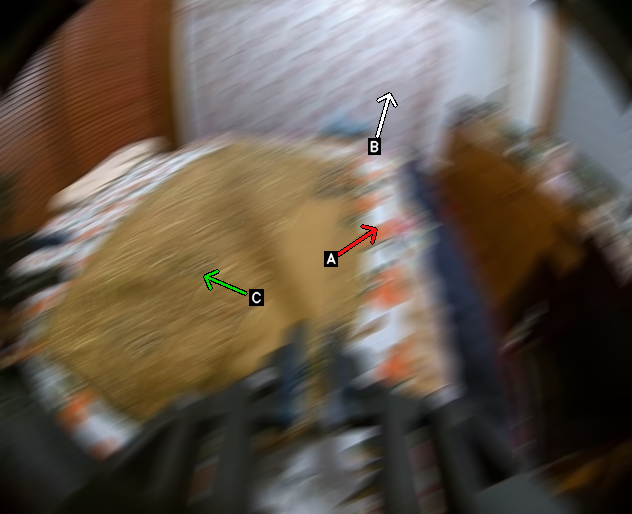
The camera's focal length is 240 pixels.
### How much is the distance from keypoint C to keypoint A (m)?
~0.149 m

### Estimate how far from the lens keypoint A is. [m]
It's roughly 0.221 m from the lens.

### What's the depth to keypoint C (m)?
Depth: 0.149 m.

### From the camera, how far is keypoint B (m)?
I'd estimate 1.524 m.

